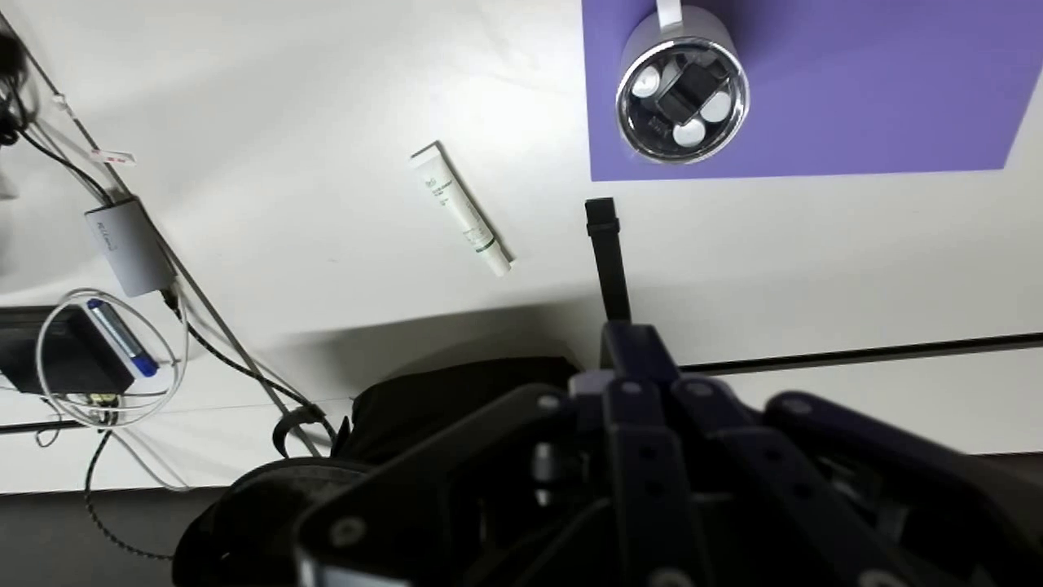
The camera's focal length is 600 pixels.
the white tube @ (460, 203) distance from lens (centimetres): 56.9
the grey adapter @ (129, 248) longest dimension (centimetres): 10.1
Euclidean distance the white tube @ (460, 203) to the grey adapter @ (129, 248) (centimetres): 37.9
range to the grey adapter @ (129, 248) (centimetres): 65.1
